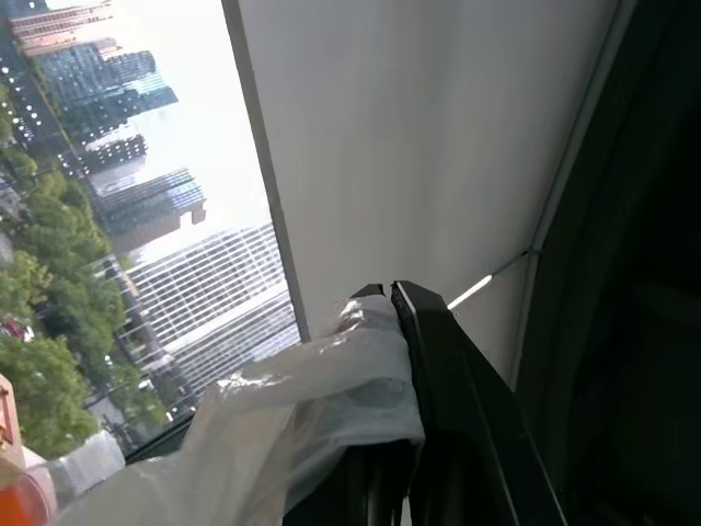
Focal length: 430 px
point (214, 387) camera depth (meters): 0.072
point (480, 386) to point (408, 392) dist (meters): 0.011
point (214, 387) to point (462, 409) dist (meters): 0.040
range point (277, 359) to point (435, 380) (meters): 0.028
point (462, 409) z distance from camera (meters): 0.060
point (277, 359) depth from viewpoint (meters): 0.075
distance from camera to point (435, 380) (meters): 0.064
